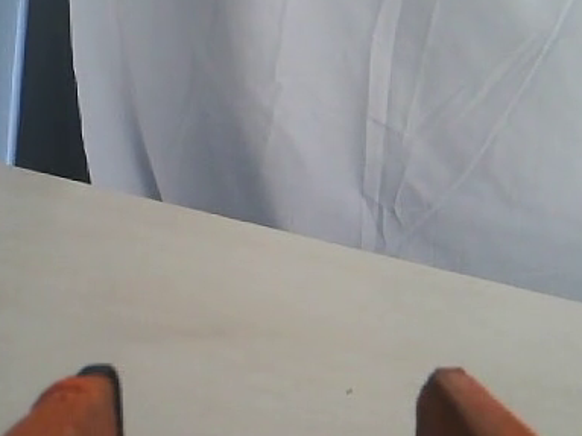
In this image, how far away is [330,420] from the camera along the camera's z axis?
0.429m

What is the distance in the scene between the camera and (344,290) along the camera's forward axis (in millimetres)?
585

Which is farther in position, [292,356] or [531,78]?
[531,78]

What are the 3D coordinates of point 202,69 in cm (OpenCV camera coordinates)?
(-8.9, -15.1, 75.4)

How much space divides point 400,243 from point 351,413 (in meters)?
0.368

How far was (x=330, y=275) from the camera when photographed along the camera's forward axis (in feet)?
1.985

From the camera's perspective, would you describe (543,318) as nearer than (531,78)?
Yes

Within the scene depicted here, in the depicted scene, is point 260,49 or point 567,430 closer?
point 567,430

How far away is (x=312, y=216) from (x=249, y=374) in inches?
13.90

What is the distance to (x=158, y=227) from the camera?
609mm

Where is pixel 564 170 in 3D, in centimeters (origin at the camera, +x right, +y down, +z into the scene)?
(26.9, -4.6, 74.7)

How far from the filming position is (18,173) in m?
0.640

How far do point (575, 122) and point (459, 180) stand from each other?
0.392ft

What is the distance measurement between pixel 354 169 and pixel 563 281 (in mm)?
245

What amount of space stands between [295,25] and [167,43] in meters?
0.131

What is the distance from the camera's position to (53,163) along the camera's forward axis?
0.907m

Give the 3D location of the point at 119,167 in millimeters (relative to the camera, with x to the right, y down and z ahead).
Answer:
(-186, -54, 802)

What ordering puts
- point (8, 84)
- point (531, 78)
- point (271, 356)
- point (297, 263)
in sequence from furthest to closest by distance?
1. point (8, 84)
2. point (531, 78)
3. point (297, 263)
4. point (271, 356)

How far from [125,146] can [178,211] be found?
0.181 meters

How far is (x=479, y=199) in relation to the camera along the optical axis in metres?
0.765

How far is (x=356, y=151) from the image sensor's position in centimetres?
76.4

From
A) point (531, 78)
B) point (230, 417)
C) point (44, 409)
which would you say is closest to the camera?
point (44, 409)

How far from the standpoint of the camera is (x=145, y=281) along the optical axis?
0.521 metres
